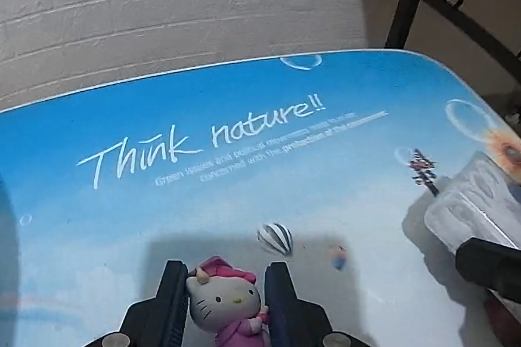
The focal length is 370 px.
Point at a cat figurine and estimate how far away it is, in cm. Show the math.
Pixel: (226, 306)
Endpoints: (194, 321), (260, 296)
Apparent size = sqrt((260 - 194)^2 + (321 - 296)^2) = 71 px
Physical size ≈ 2.2 cm
Distance = focal length * physical size / apparent size = 370 * 2.2 / 71 = 11.5 cm
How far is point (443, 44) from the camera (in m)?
0.858
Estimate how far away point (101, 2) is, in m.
0.566
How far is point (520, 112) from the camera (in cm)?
108.5
